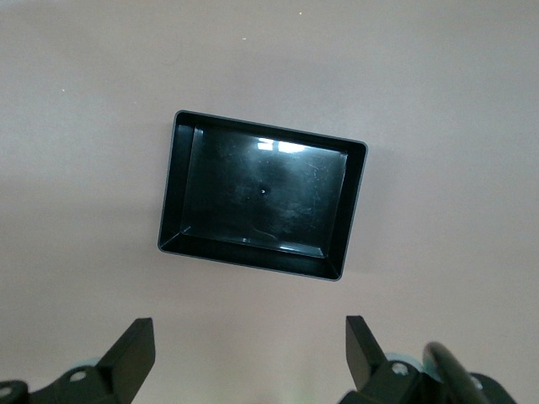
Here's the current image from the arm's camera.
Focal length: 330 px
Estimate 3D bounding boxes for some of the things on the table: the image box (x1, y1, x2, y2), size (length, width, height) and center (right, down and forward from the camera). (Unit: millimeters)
- black plastic tray: [158, 111, 367, 280], [336, 251, 77], [-14, -13, 610] mm

